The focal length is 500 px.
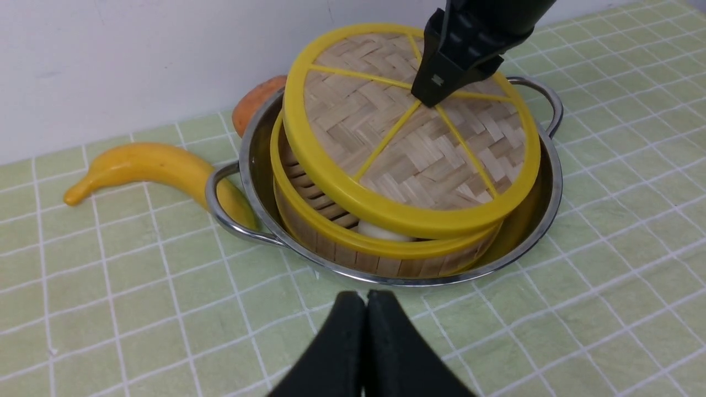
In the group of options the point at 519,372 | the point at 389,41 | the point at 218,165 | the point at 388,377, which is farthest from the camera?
the point at 218,165

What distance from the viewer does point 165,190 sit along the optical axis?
47.1cm

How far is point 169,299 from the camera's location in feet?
1.317

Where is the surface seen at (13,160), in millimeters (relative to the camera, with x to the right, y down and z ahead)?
(-331, -42, 484)

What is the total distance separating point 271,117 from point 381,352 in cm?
37.4

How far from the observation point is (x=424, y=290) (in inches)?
16.49

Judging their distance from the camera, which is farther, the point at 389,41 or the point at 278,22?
the point at 278,22

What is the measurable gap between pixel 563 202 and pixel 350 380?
0.471 m

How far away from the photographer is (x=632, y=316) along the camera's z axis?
0.420m

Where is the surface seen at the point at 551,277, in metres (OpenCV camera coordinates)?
(0.173, 0.065, 0.440)

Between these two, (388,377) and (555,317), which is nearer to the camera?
(388,377)

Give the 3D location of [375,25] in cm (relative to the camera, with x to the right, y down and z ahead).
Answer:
(1.8, -15.6, 43.4)

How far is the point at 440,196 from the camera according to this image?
1.189 ft

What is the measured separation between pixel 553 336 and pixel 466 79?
21.8cm

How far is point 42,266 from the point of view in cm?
41.4

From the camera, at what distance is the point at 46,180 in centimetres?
47.3

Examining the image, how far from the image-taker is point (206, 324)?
0.389 metres

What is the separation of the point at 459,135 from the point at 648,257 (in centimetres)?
22.5

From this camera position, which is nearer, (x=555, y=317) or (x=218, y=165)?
(x=555, y=317)

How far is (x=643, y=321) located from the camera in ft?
1.370

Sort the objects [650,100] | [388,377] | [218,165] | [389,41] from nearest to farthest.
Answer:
[388,377]
[389,41]
[218,165]
[650,100]

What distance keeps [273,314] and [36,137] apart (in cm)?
29.5

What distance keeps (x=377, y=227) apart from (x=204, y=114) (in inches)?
11.14
